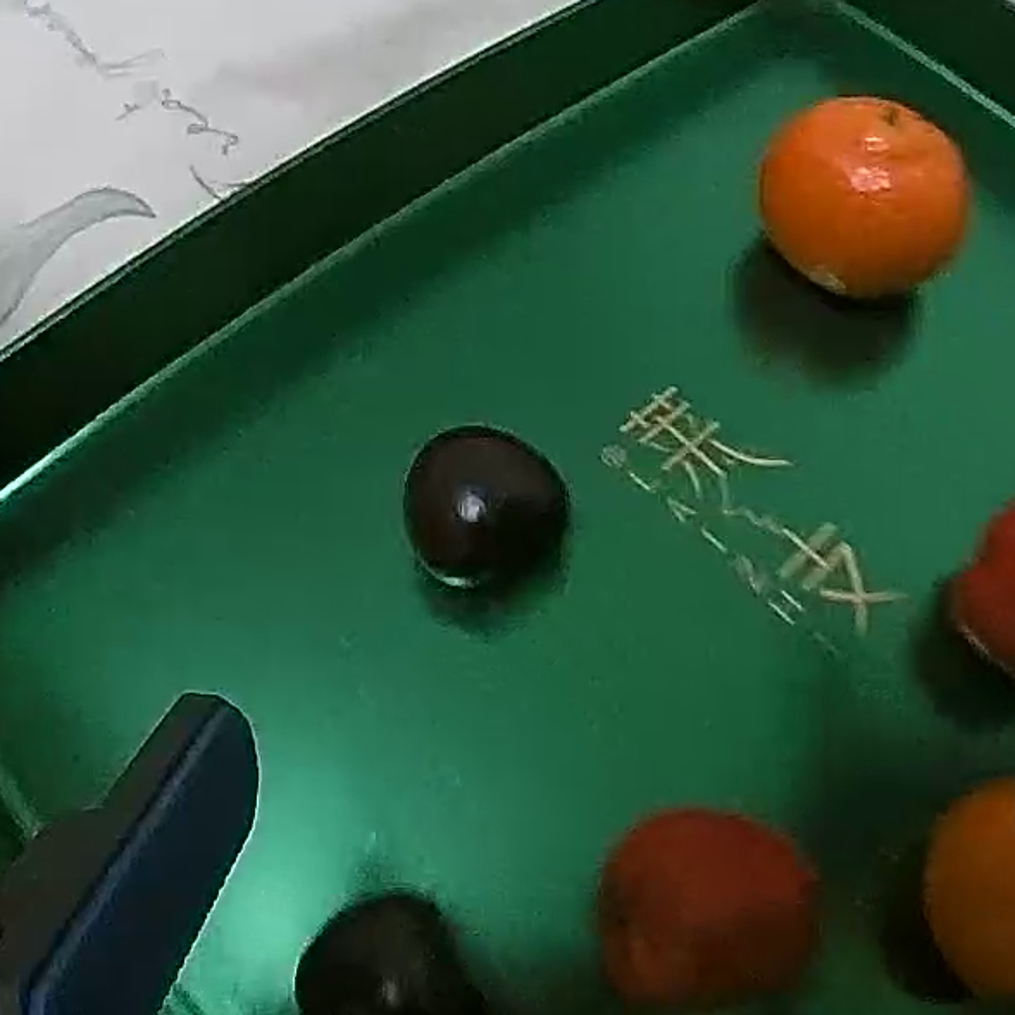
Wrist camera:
From the camera's viewpoint, the closer of the red fruit at (702, 907) and the orange at (855, 183) is the red fruit.
Measured across, the orange at (855, 183) comes to 44 millimeters.
In camera coordinates, the green tray has a depth of 189 millimeters.
